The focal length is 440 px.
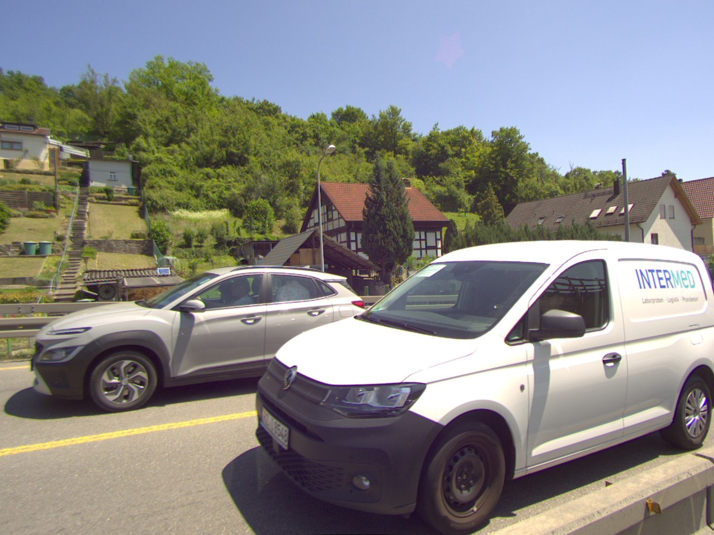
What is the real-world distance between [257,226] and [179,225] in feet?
25.2

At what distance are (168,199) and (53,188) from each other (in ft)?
31.5

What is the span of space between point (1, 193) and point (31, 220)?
15.2ft

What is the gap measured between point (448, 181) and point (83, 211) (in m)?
50.6

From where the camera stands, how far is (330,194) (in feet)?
122

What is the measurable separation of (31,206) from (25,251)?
10.8 m

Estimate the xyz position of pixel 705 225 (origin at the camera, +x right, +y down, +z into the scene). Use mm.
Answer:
(43689, -5023, 54996)

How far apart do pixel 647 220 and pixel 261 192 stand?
39.8m

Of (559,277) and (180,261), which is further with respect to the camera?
(180,261)

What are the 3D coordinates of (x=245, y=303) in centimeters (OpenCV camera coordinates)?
(-139, 43, 545)

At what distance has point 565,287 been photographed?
479 cm

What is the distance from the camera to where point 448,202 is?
2774 inches

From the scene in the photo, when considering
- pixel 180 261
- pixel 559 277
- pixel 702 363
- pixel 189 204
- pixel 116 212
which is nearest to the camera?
pixel 702 363

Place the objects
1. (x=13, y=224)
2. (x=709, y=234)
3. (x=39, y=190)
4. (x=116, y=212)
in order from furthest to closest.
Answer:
(x=709, y=234), (x=116, y=212), (x=39, y=190), (x=13, y=224)

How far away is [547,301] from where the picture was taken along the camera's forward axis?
199 inches

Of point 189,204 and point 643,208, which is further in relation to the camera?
point 189,204

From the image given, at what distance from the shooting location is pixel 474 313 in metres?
4.09

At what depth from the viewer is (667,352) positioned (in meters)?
3.67

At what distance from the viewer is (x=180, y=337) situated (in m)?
4.93

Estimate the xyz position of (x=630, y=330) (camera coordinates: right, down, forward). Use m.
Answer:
(2.15, 0.48, 3.45)

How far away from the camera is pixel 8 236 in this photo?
31630 mm

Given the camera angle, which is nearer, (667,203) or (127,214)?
(127,214)

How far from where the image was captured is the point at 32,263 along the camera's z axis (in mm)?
27216
